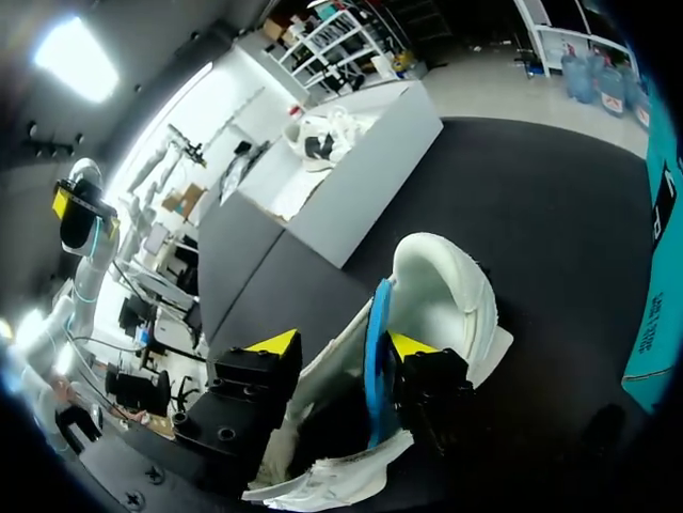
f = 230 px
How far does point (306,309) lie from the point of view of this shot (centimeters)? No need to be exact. 30 centimetres.
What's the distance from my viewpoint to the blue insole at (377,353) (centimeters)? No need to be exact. 10 centimetres.
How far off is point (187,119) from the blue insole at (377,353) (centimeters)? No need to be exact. 487 centimetres.
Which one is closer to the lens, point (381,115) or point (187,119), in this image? Point (381,115).
